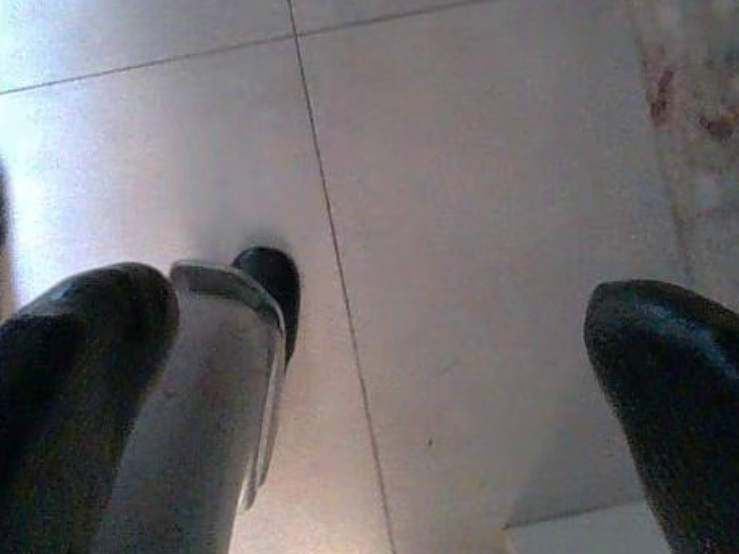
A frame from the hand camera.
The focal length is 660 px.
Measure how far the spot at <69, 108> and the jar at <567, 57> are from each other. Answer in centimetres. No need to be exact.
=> not in this picture
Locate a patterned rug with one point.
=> <726, 59>
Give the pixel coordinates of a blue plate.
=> not in frame
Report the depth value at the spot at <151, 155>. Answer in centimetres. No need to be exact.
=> 58
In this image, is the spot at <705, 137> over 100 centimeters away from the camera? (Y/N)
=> N
